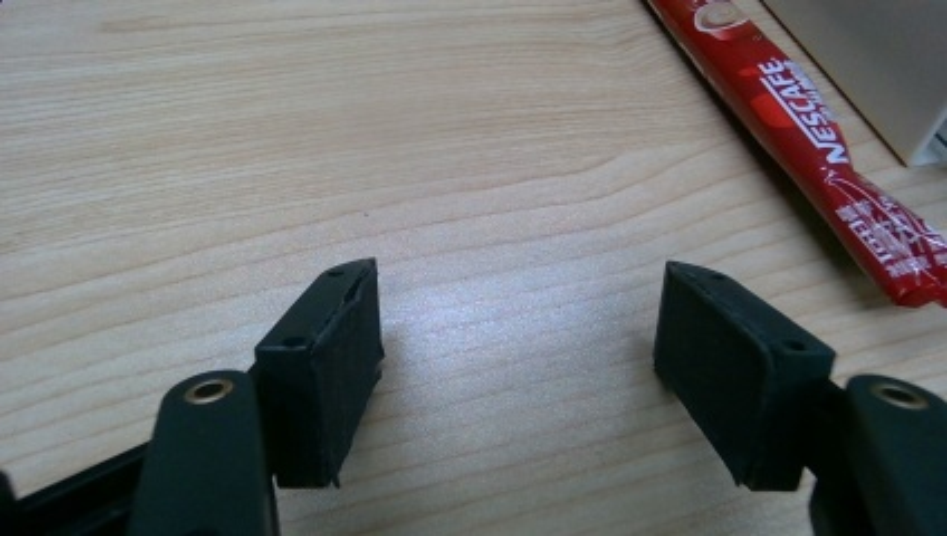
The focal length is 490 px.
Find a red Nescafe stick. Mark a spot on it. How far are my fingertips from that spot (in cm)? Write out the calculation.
Where the fingertips would meet: at (515, 300), depth: about 11.4 cm
Red Nescafe stick: at (823, 146), depth: about 12.0 cm
Ahead = object depth - fingertip depth = 12.0 - 11.4 = 0.6 cm
Right of the fingertips: about 7.7 cm
Down from the fingertips: about -3.8 cm
Total distance = sqrt(ahead^2 + right^2 + down^2) = sqrt(0.6^2 + 7.7^2 + (-3.8)^2) = 8.6 cm
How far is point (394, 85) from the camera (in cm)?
15.1
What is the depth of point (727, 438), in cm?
7.0
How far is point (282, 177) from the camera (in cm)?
13.2
